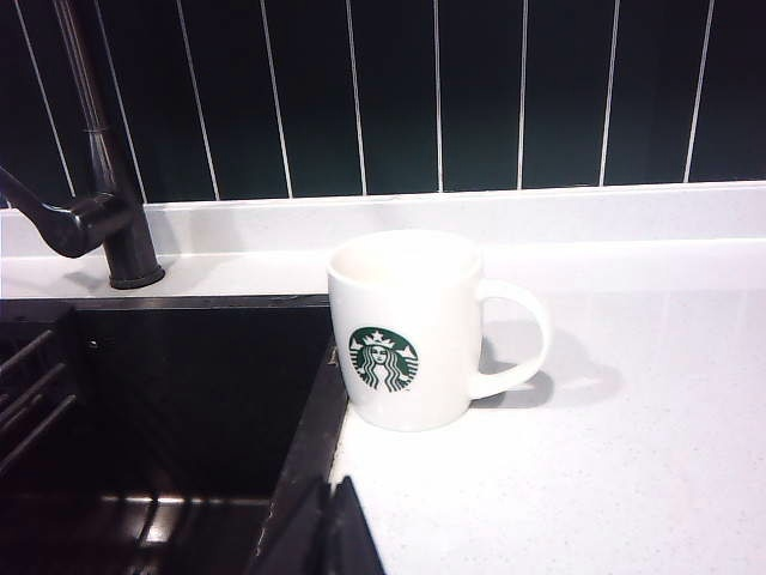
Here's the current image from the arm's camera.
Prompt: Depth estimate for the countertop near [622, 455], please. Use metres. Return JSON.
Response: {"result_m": 0.277}

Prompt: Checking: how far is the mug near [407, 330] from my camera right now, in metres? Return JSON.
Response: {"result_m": 0.271}

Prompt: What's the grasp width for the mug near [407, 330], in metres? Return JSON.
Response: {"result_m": 0.110}

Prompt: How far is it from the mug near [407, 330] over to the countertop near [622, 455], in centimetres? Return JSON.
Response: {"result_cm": 12.6}

